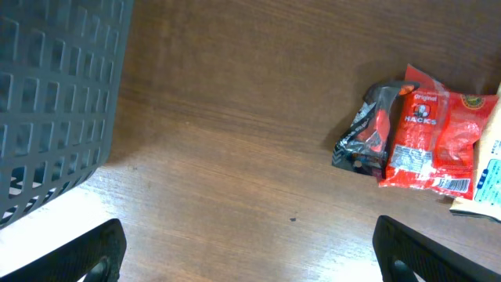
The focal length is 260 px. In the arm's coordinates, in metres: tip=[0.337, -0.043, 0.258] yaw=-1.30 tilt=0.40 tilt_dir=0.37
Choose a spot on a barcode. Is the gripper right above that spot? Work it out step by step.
Barcode: pixel (456, 185)
Spot straight below the gripper: (258, 153)
Gap right in the image ≈ 0.254 m
Gap up in the image ≈ -0.034 m
Image right, in the arm's axes = (cos(yaw), sin(yaw)) = (cos(-1.30), sin(-1.30)) = (0.267, -0.964)
Image up, in the arm's axes = (-sin(yaw), cos(yaw)) = (0.964, 0.267)
Move = gap right × image right + gap up × image up = 0.254 × (0.267, -0.964) + (-0.034) × (0.964, 0.267) = (0.035, -0.254) m
Goal = tip + move = (0.337, -0.043) + (0.035, -0.254) = (0.372, -0.297) m
Distance to move = √(0.035² + (-0.254)²) = 0.256 m
Lined up (within 0.02 m)? 0.256 ≥ 0.02, so no
